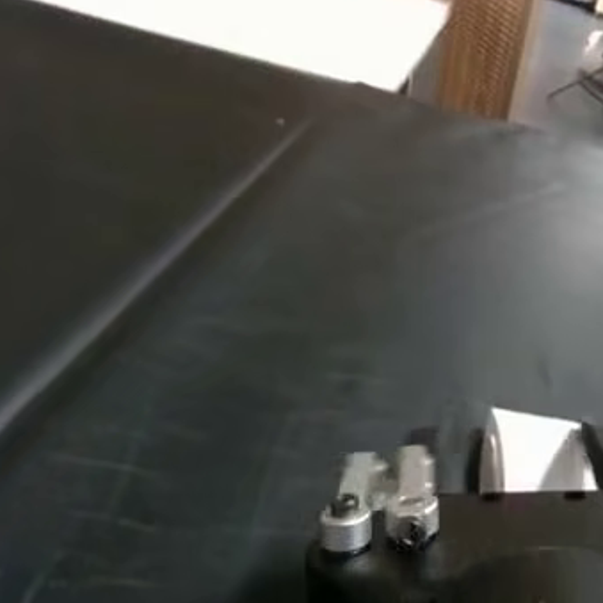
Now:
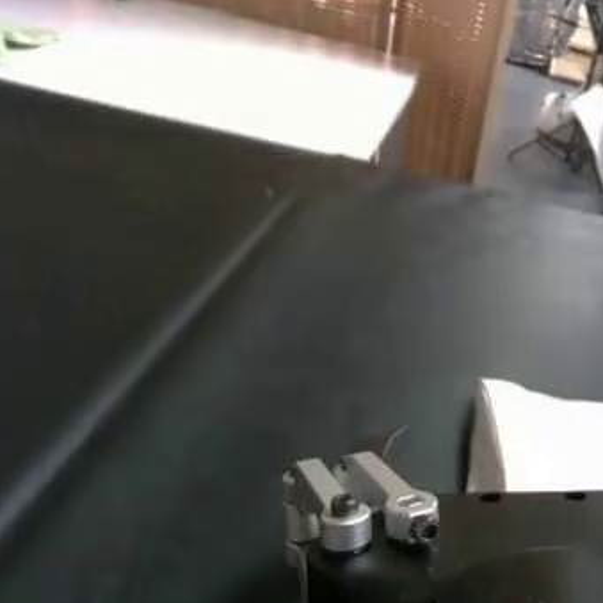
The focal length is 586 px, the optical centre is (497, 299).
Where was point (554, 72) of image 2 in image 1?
[600, 9]
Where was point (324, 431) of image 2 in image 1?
[314, 395]
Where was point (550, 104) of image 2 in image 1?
[594, 43]
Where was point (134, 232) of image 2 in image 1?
[129, 159]
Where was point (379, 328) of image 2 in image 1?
[389, 273]
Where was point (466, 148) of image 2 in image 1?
[502, 84]
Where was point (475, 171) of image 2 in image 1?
[510, 110]
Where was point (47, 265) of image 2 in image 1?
[30, 192]
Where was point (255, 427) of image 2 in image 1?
[241, 381]
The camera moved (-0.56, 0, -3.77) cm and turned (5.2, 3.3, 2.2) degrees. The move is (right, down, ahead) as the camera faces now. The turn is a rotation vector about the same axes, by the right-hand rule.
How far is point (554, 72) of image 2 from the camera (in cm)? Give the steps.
In image 1: (600, 9)
Lens distortion: small
Without the rotation = (600, 9) rotated by (-5.2, -3.3, -2.2) degrees = (553, 72)
Parallax in x = 553 − 554 = -1 px, too small to triangulate
Depth by eye ≈ 599.4 cm
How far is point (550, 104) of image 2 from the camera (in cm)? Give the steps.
In image 1: (594, 43)
Lens distortion: small
Without the rotation = (594, 43) rotated by (-5.2, -3.3, -2.2) degrees = (548, 103)
Parallax in x = 548 − 550 = -2 px, too small to triangulate
Depth by eye ≈ 398.1 cm
